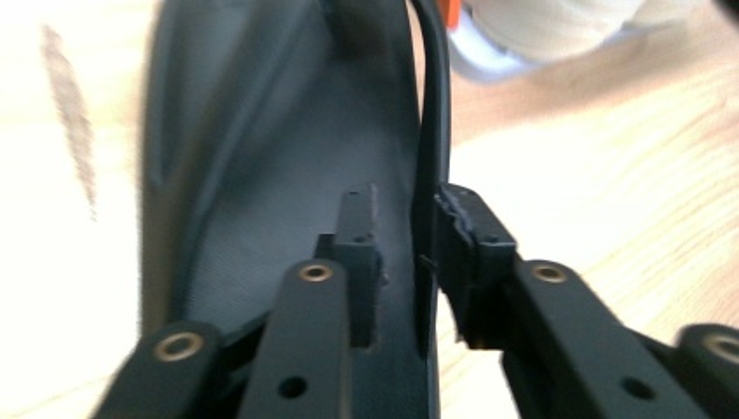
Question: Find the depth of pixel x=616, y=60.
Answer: 25.9 centimetres.

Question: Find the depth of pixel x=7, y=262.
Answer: 12.6 centimetres.

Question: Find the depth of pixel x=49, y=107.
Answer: 14.5 centimetres.

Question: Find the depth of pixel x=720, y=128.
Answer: 26.9 centimetres.

